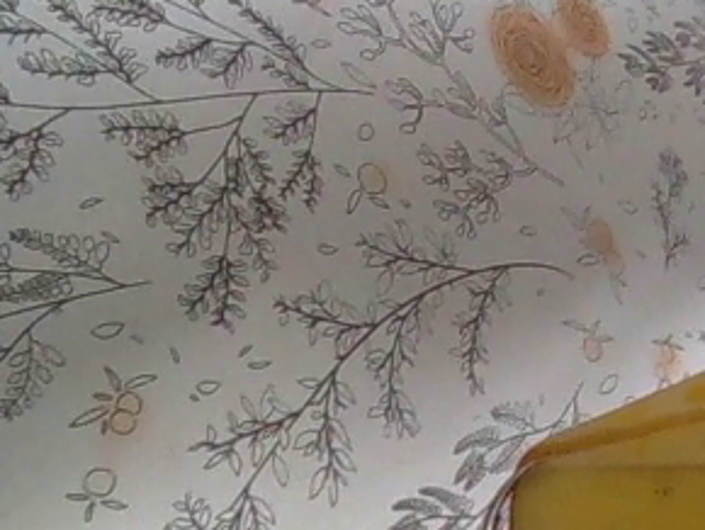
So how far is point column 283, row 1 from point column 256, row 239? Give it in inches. About 2.8 in
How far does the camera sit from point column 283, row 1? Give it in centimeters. About 26.0 cm
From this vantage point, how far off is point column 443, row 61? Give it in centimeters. About 29.1 cm
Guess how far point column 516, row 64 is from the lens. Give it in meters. About 0.314 m
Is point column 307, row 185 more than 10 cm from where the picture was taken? Yes
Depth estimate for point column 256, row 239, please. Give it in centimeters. About 22.9 cm
